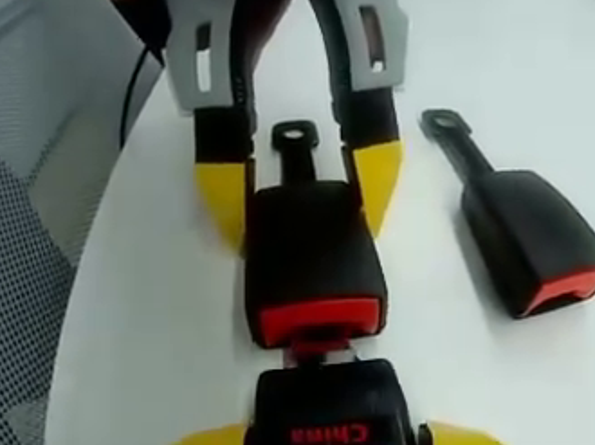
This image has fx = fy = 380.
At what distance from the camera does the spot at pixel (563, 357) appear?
Maybe 13.4 centimeters.

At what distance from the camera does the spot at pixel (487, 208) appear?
Maybe 16.4 centimeters.

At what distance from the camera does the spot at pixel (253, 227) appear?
Maybe 16.1 centimeters.

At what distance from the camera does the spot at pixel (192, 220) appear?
Maybe 20.5 centimeters.

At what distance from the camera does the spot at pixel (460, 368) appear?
Maybe 13.8 centimeters.

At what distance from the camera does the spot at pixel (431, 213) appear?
Maybe 19.8 centimeters.

